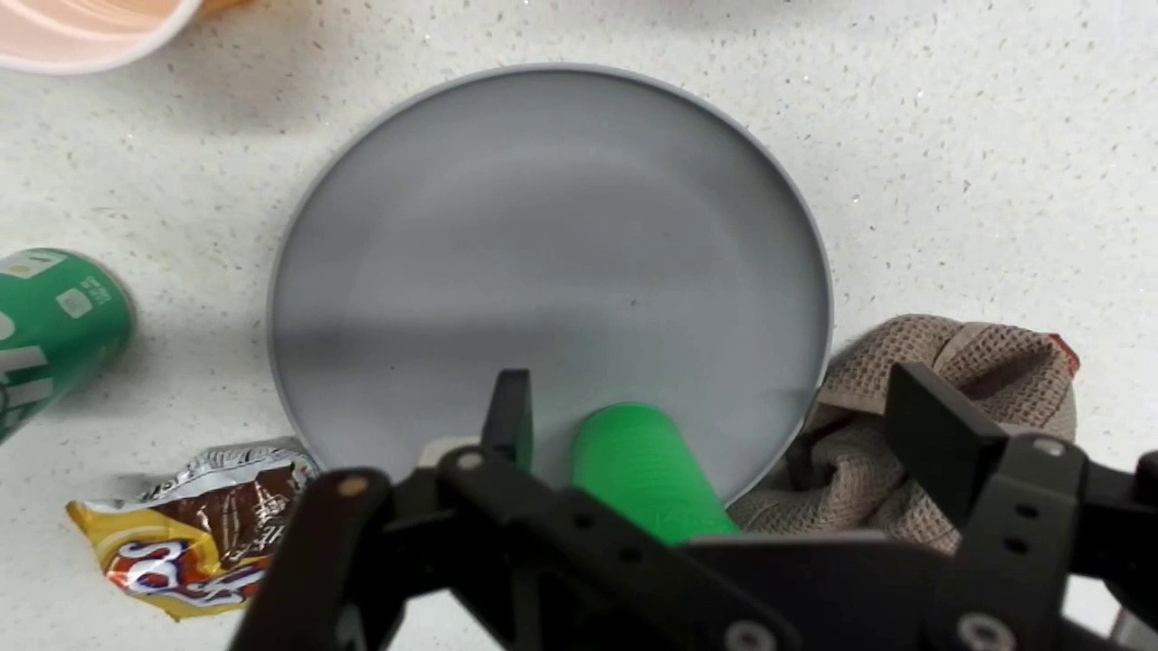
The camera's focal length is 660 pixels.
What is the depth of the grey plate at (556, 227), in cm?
29.9
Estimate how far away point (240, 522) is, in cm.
32.1
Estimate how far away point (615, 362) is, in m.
0.33
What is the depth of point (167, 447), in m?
0.34
